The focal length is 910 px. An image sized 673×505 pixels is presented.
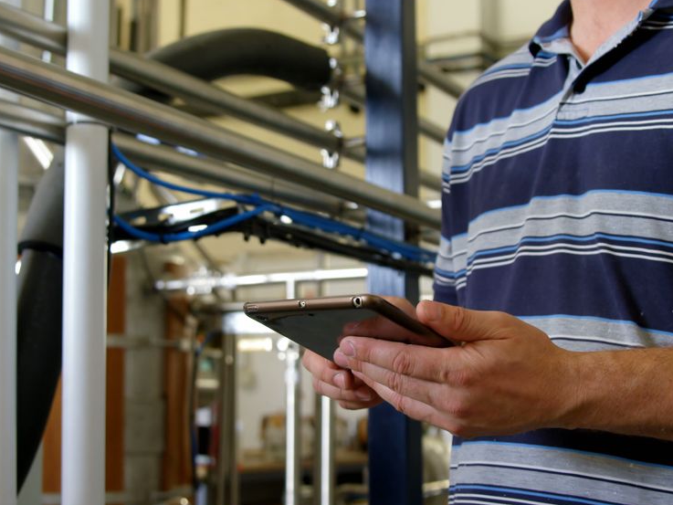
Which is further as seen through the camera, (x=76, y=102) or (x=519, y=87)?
(x=519, y=87)

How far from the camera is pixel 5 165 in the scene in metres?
0.84

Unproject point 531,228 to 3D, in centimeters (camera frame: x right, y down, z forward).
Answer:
(18, -2, 85)

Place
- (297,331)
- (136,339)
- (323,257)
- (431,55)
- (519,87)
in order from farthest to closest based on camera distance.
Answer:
(431,55) → (323,257) → (136,339) → (519,87) → (297,331)

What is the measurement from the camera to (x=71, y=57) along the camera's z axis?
34.3 inches

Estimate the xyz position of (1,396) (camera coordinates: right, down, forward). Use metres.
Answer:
(-0.29, 0.12, 0.79)

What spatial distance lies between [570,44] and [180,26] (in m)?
2.09

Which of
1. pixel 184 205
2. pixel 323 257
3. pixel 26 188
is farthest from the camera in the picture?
pixel 323 257

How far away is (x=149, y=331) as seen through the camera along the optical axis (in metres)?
2.07

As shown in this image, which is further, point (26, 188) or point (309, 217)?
point (26, 188)

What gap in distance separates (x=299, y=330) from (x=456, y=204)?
1.30 feet

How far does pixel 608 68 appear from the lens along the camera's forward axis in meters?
0.84

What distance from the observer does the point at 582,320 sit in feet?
2.59

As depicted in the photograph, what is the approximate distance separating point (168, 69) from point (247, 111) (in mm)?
187

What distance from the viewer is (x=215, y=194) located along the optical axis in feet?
3.76

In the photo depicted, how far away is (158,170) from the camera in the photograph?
50.6 inches

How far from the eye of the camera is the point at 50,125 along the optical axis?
33.3 inches

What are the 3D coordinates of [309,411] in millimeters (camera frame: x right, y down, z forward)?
(-174, 1012, 5789)

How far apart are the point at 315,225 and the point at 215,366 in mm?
1422

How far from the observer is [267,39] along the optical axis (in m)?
1.51

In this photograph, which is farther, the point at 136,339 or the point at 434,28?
the point at 434,28

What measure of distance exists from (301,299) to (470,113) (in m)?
0.48

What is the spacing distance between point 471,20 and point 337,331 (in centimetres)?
397
